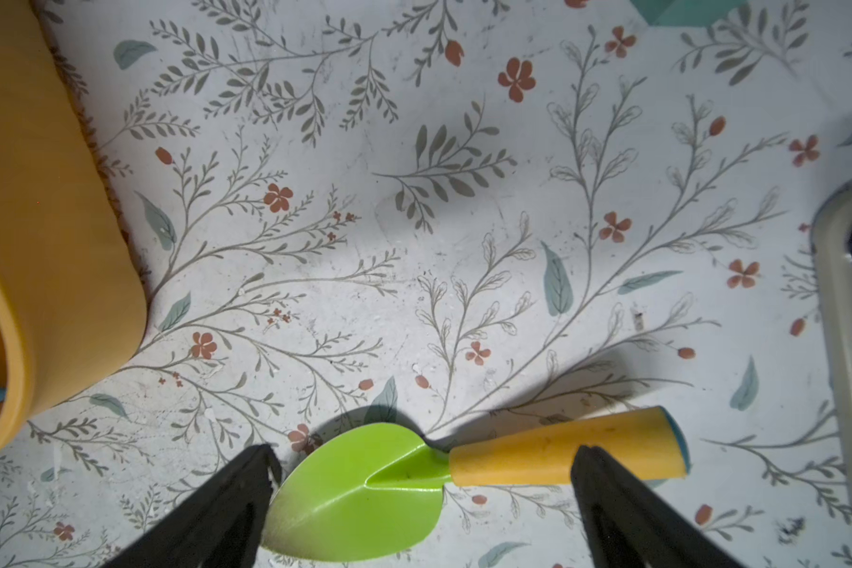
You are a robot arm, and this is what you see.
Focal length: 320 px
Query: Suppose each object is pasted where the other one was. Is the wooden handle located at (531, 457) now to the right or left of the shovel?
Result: Left
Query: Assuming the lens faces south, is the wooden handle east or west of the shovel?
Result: West
